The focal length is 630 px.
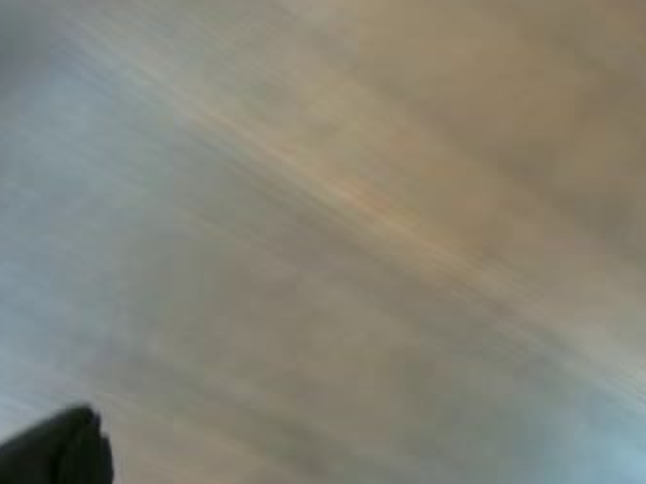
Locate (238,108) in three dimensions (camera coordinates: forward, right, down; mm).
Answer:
(225, -29, -47)

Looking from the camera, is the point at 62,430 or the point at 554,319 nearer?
the point at 62,430

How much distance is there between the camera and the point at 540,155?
9.33 inches

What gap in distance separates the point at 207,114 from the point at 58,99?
0.153 feet

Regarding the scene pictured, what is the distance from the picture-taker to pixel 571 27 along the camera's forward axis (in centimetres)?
23.6

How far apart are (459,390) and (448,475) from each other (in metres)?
0.033

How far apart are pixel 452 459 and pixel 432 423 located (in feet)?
0.055

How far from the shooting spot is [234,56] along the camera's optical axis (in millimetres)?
224

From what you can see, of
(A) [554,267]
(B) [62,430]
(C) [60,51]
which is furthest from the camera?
(A) [554,267]

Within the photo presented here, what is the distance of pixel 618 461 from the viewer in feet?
0.810

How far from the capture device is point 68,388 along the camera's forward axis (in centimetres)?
22.4

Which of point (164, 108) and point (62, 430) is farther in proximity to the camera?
point (164, 108)

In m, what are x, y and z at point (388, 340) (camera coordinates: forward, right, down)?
(0.234, 0.025, 0.037)

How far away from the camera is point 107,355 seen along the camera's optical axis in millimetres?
224

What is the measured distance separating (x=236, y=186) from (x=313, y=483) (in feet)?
0.363

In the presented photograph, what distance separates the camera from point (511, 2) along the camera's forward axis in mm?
233

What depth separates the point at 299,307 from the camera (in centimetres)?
23.0

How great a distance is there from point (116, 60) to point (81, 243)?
62mm

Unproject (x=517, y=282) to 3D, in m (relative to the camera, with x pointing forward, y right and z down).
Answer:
(0.239, 0.077, 0.016)

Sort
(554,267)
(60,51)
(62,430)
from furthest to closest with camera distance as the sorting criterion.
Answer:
(554,267)
(60,51)
(62,430)

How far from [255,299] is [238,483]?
0.065 m

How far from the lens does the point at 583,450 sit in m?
0.245

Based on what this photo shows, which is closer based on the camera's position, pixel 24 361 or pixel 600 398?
pixel 24 361
